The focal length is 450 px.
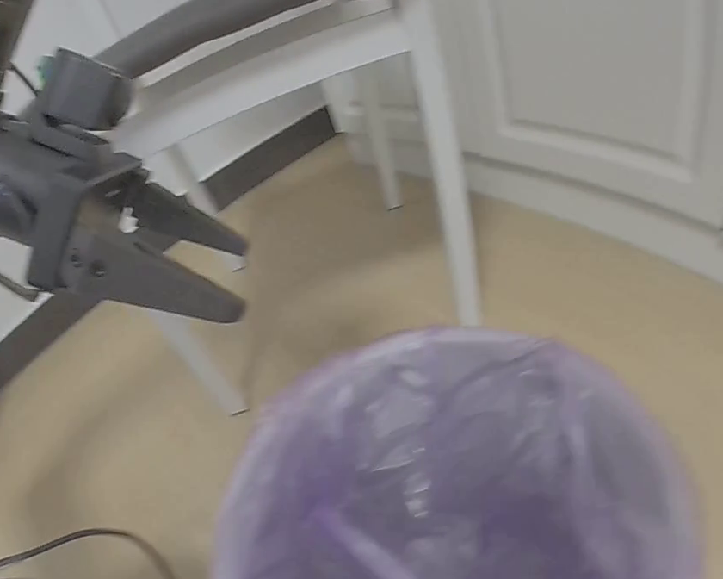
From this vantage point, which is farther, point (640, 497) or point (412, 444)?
point (412, 444)

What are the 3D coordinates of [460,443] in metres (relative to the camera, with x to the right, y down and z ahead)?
(0.061, 0.090, 0.254)

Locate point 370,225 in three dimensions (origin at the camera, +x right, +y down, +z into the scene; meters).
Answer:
(0.018, -0.122, 0.865)

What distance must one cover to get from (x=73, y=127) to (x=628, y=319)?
0.600 m

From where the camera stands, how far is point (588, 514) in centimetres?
19.1

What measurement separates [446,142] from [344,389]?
28.0 centimetres

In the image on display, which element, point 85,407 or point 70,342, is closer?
point 85,407

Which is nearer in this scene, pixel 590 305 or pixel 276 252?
pixel 590 305

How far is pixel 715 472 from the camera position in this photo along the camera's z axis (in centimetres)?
35.8

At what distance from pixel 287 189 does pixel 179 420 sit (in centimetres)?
66.5

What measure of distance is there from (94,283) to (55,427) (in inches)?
28.70

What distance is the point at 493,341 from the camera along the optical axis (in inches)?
9.80

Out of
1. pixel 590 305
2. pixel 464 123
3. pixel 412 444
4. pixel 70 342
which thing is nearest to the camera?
pixel 412 444

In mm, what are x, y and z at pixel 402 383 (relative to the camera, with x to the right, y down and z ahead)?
(26, 56, 268)

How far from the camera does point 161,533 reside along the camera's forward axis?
0.461 metres

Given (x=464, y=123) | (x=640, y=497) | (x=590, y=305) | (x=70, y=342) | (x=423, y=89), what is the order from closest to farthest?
1. (x=640, y=497)
2. (x=423, y=89)
3. (x=590, y=305)
4. (x=464, y=123)
5. (x=70, y=342)

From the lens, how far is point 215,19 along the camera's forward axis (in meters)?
0.315

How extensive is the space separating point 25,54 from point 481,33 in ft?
2.834

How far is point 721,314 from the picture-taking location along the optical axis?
19.73 inches

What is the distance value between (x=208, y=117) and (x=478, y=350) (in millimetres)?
297

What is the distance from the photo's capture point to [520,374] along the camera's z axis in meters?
0.234

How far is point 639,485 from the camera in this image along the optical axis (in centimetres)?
17.3

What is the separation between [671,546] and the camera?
0.462ft
